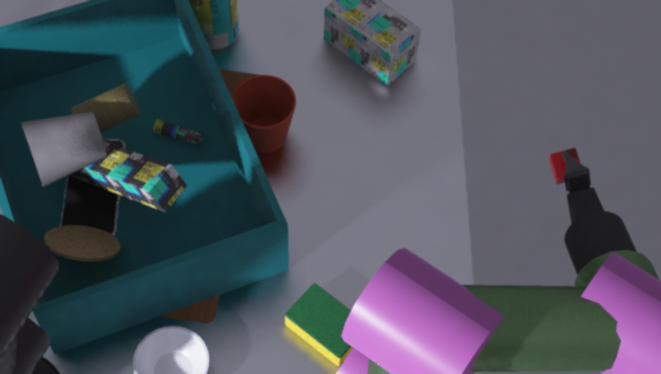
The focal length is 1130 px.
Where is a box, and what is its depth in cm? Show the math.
Location: (372, 37)
Opposite edges: (351, 59), (390, 7)
Size in the image = √((390 - 351)² + (59 - 7)²) = 65 px
Physical size ≈ 9.2 cm
Depth = focal length × physical size / size in the image = 1130 × 9.2 / 65 = 159.9 cm
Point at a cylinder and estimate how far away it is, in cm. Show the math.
Location: (111, 107)
Opposite edges: (98, 95), (112, 126)
Size in the image = √((112 - 98)² + (126 - 95)²) = 34 px
Physical size ≈ 4.2 cm
Depth = focal length × physical size / size in the image = 1130 × 4.2 / 34 = 139.6 cm
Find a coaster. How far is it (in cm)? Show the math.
Location: (82, 243)
Opposite edges: (44, 239), (120, 247)
Size in the image = √((120 - 44)² + (247 - 239)²) = 76 px
Physical size ≈ 8.9 cm
Depth = focal length × physical size / size in the image = 1130 × 8.9 / 76 = 132.3 cm
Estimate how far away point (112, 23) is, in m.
1.496
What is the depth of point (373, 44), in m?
1.493
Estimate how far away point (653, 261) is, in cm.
237.9
